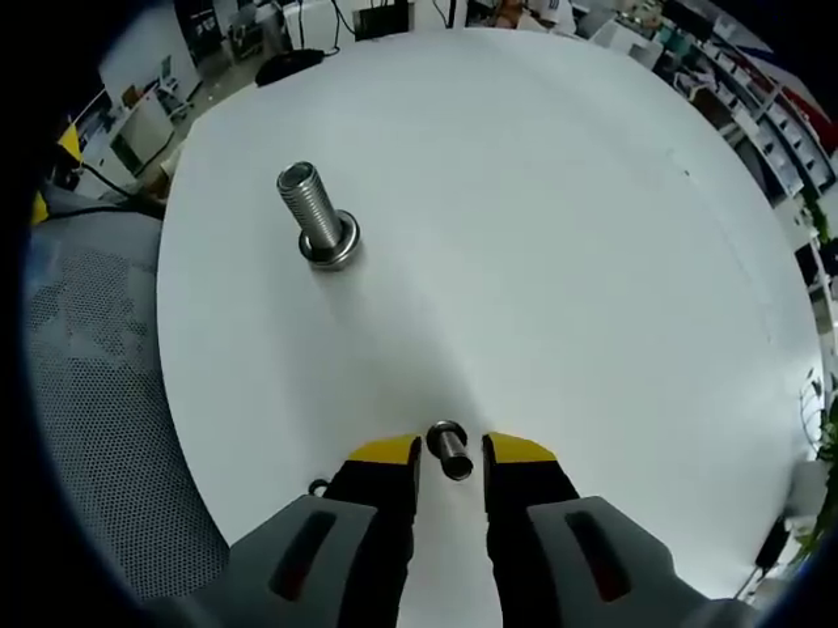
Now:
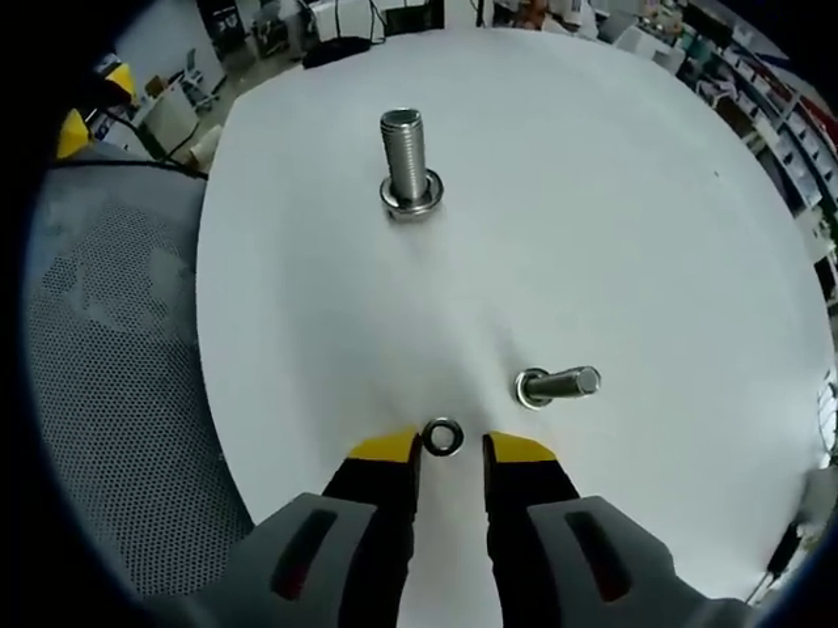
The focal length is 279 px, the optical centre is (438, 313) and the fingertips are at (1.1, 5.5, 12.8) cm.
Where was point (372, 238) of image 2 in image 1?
[298, 288]
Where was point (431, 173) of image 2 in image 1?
[348, 215]
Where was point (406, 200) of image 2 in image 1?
[324, 250]
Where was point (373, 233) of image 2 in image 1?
[302, 280]
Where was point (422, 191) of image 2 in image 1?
[338, 239]
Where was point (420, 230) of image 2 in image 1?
[342, 277]
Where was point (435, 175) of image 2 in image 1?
[351, 217]
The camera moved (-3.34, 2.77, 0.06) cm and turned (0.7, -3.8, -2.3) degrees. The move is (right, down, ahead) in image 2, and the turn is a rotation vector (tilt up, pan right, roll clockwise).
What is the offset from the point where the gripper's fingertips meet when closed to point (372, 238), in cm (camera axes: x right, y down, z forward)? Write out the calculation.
Match in image 1: (298, 288)
Lens distortion: too large to triangulate
Depth by eye ≈ 15.7 cm
Right of the camera ≈ -3.9 cm
Down from the camera ≈ -4.4 cm
From the fingertips = (right, down, depth) - fingertips = (-3.9, -4.4, 15.7) - (1.1, 5.5, 12.8) = (-5.0, -9.9, 2.9) cm
Would the fingertips close on that exact spot? no
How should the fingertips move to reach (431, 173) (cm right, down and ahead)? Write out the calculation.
Match in image 1: (348, 215)
Lens distortion: too large to triangulate
Depth by eye ≈ 15.0 cm
Right of the camera ≈ -0.4 cm
Down from the camera ≈ -8.3 cm
From the fingertips = (right, down, depth) - fingertips = (-0.4, -8.3, 15.0) - (1.1, 5.5, 12.8) = (-1.5, -13.8, 2.2) cm
Would the fingertips close on that exact spot? no
